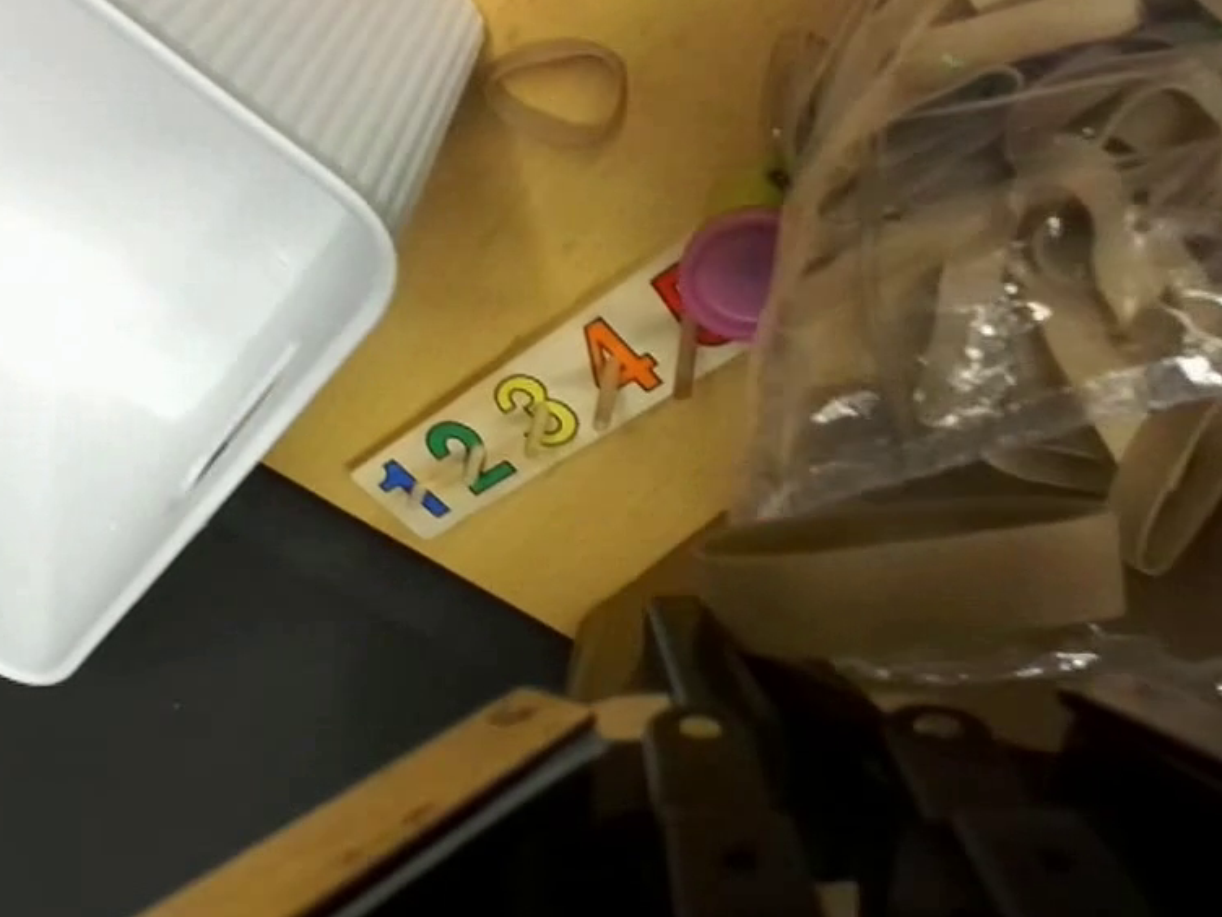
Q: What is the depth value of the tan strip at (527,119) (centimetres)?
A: It's about 43.5 centimetres away.
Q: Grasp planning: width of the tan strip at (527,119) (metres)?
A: My estimate is 0.051 metres.
